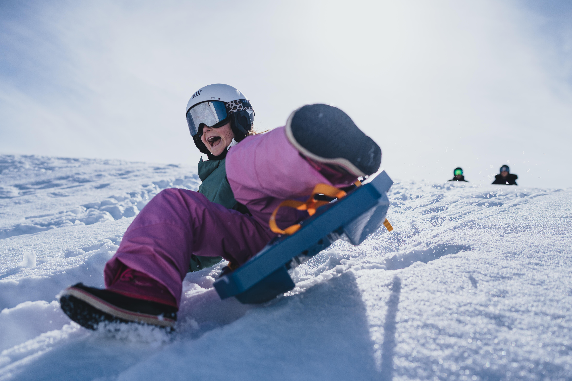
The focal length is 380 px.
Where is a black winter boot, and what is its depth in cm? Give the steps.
Pixel: (113, 308)
Edge pixels: (59, 301), (176, 316)
Size in the image = √((176 − 59)² + (316 − 301)²) = 118 px
True size ≈ 21.3 cm
Distance = focal length × true size ÷ size in the image = 380 × 21.3 ÷ 118 = 68.6 cm
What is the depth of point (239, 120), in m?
1.517
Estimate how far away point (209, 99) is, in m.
1.514
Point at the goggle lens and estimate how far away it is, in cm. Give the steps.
Pixel: (206, 116)
Edge pixels: (187, 123), (226, 107)
Size in the image = √((226 − 187)² + (123 − 107)²) = 42 px
True size ≈ 16.7 cm
Distance = focal length × true size ÷ size in the image = 380 × 16.7 ÷ 42 = 151.1 cm
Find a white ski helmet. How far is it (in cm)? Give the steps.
Pixel: (218, 112)
Edge pixels: (186, 115), (251, 108)
Size in the image = √((251 − 186)² + (115 − 108)²) = 65 px
True size ≈ 26.6 cm
Distance = focal length × true size ÷ size in the image = 380 × 26.6 ÷ 65 = 155.5 cm
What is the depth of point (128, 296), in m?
0.700
